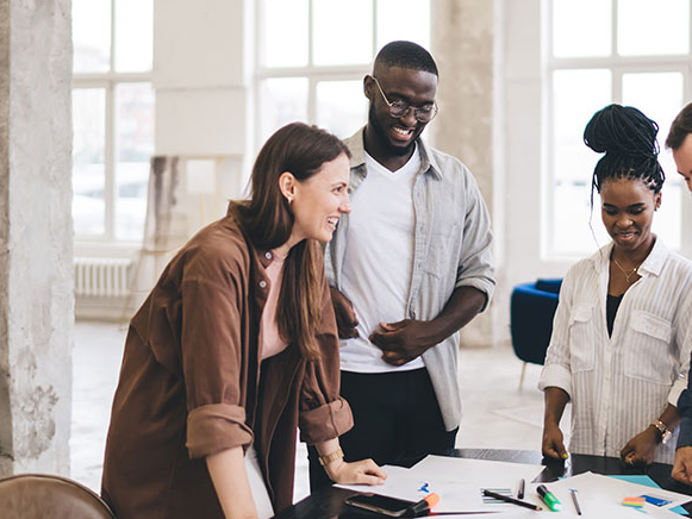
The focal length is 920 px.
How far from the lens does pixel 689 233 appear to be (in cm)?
949

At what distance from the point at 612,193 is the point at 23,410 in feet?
8.16

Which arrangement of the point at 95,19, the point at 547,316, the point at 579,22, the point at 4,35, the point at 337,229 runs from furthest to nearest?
1. the point at 95,19
2. the point at 579,22
3. the point at 547,316
4. the point at 4,35
5. the point at 337,229

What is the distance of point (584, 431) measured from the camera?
7.93ft

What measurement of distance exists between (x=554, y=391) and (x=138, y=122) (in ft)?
35.1

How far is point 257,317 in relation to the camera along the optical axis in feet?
6.46

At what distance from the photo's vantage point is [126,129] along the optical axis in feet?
41.0

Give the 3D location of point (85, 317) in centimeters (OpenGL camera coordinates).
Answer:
(-324, -72, -1191)

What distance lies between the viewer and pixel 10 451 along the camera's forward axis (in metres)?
3.66

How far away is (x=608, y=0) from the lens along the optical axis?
32.2ft

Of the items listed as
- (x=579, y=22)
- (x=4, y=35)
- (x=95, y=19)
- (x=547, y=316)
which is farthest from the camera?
(x=95, y=19)

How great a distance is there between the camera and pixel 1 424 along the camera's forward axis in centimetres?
367

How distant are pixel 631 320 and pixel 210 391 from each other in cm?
113

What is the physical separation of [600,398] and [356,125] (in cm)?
911

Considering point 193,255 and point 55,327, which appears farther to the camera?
point 55,327

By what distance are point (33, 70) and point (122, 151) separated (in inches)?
355

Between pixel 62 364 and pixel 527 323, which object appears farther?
pixel 527 323

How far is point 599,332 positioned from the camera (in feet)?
7.88

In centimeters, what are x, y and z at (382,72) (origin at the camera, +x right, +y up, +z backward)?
(10, 52, -254)

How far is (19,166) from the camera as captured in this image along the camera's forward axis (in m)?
3.63

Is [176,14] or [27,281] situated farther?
[176,14]

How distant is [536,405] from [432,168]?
444 cm

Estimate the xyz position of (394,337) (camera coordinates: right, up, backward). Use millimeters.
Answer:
(134, -213, -2517)
